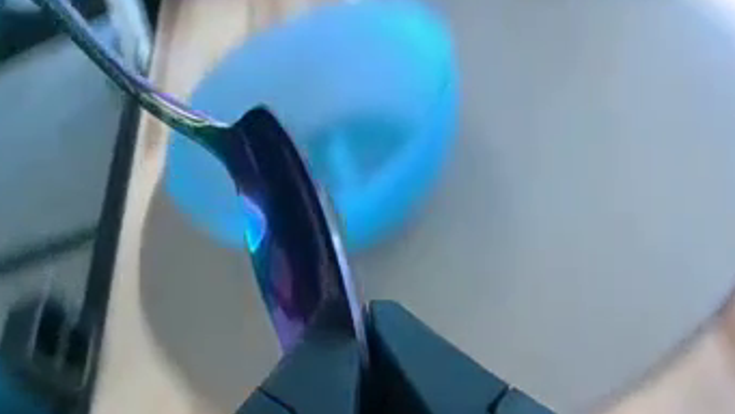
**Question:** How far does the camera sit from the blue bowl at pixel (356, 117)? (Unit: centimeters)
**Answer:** 45.3cm

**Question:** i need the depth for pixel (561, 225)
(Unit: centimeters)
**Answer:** 35.6cm

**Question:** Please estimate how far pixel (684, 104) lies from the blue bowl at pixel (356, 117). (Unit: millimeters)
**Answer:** 187mm

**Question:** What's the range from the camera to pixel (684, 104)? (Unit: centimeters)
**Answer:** 37.8cm

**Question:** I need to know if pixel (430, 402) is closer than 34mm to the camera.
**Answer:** no

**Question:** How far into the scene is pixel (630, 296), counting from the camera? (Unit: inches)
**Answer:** 12.6in

